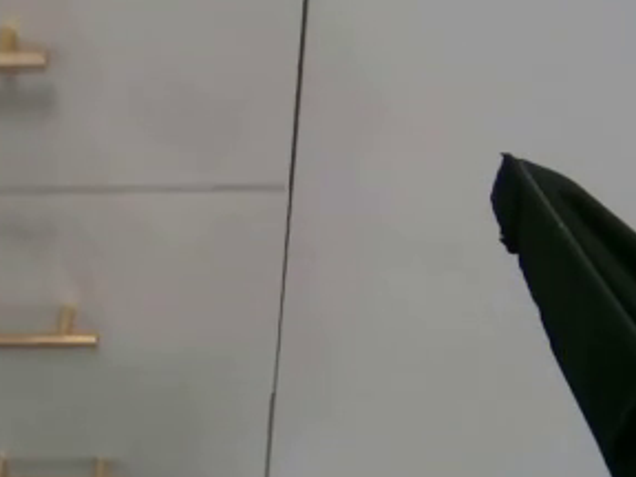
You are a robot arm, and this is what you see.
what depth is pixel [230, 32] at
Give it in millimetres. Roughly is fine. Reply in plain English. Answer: The depth at pixel [230, 32] is 353mm.
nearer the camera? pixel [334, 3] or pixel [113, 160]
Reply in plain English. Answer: Comparing pixel [334, 3] and pixel [113, 160], the smaller distance from the camera belongs to pixel [334, 3].
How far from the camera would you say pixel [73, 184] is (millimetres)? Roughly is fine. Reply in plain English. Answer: Pixel [73, 184] lies at roughly 412mm from the camera.
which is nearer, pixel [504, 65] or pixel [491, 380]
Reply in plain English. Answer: Comparing how far pixel [504, 65] and pixel [491, 380] are from the camera, the nearer is pixel [504, 65].
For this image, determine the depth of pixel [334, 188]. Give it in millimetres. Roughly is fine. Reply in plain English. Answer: The distance between the lens and pixel [334, 188] is 440mm.
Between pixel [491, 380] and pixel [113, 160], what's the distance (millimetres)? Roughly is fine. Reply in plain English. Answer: The actual distance between pixel [491, 380] and pixel [113, 160] is close to 365mm.
